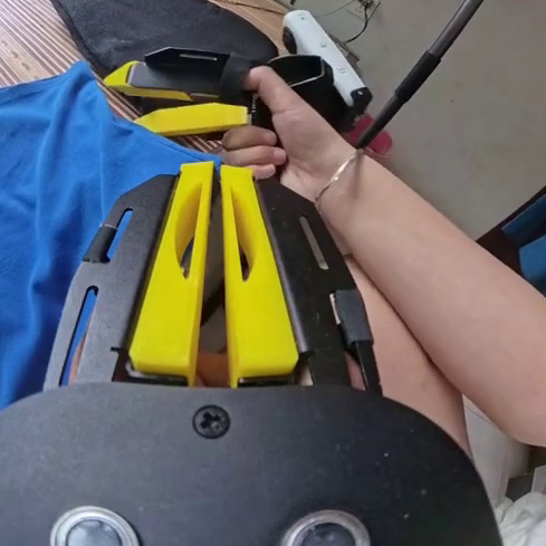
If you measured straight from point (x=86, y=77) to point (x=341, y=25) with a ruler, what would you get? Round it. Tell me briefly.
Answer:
Close to 112 cm.
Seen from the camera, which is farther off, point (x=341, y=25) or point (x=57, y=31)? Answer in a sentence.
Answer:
Point (x=341, y=25) is further.
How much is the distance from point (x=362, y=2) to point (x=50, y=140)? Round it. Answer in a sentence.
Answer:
That's roughly 123 cm.
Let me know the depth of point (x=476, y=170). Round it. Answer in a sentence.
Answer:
The depth is 121 cm.
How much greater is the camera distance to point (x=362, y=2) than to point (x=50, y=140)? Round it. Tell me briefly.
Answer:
Roughly 63 cm.
